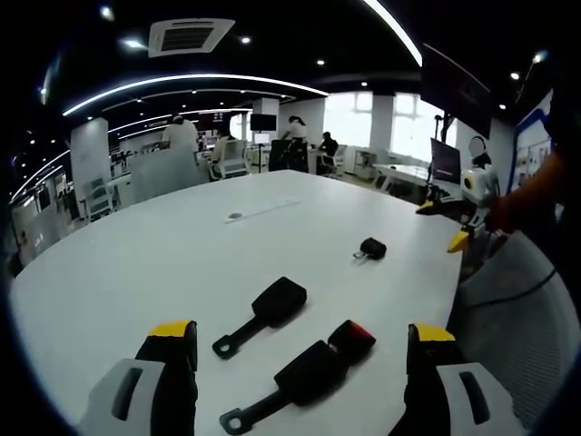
* **camera-to-pixel (197, 138) distance:** 2.38 meters
* **dist pixel (197, 138) to pixel (405, 156):** 4.44 meters
* **pixel (239, 281) camera depth:** 0.33 meters
* **farther from camera (pixel (430, 131) vs pixel (221, 143)):** pixel (430, 131)
* **distant one of pixel (335, 93), pixel (405, 156):** pixel (335, 93)
